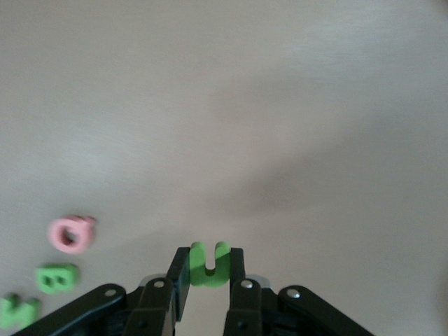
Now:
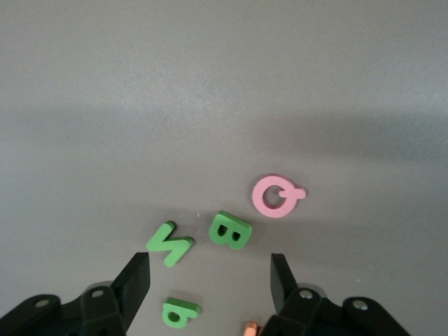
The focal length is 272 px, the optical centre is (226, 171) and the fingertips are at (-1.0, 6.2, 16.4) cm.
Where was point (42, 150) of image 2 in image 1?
out of view
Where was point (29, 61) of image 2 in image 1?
out of view
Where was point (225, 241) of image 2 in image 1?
[55, 289]
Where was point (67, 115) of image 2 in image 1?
out of view
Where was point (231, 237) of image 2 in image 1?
[58, 283]
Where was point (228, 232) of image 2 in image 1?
[53, 281]
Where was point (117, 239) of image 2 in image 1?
out of view
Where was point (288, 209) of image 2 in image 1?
[83, 240]
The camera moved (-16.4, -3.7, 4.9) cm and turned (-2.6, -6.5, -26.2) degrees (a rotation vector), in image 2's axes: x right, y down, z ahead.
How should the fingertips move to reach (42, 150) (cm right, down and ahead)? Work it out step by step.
Match in image 1: out of view, so can't triangulate
Depth ~ 24.3 cm
Right of the camera ~ -16.6 cm
Down from the camera ~ -1.8 cm
From the fingertips = (right, down, depth) - fingertips = (-16.6, -1.8, 24.3) - (-1.0, 6.2, 16.4) = (-15.6, -8.0, 7.9) cm
If I closed now, would that point be between the fingertips? no
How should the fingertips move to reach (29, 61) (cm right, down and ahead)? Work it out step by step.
Match in image 1: out of view, so can't triangulate
Depth ~ 22.9 cm
Right of the camera ~ -16.8 cm
Down from the camera ~ -9.3 cm
From the fingertips = (right, down, depth) - fingertips = (-16.8, -9.3, 22.9) - (-1.0, 6.2, 16.4) = (-15.8, -15.5, 6.5) cm
If I closed now, would that point be between the fingertips? no
